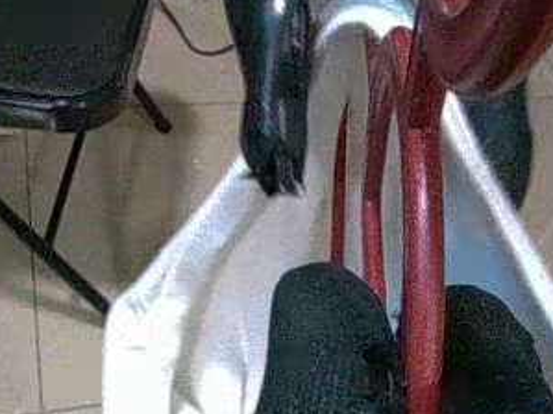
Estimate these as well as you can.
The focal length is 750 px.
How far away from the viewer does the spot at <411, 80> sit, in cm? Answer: ~7.8 cm.
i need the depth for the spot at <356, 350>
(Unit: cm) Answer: ~7.0 cm.
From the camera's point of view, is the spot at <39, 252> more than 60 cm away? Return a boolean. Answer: True
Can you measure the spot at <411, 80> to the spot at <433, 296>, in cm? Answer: ~2.3 cm.
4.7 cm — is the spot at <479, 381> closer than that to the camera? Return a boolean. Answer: False
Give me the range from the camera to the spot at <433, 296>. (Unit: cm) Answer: ~7.6 cm.
